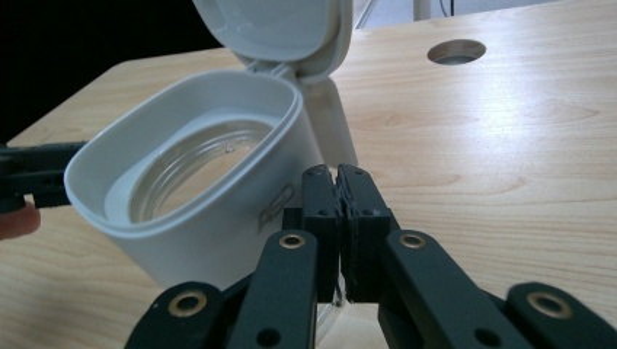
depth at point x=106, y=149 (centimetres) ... 11.3
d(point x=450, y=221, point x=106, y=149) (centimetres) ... 16.4
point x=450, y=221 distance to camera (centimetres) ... 17.1
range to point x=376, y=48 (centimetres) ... 34.2
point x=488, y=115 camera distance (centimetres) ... 22.2
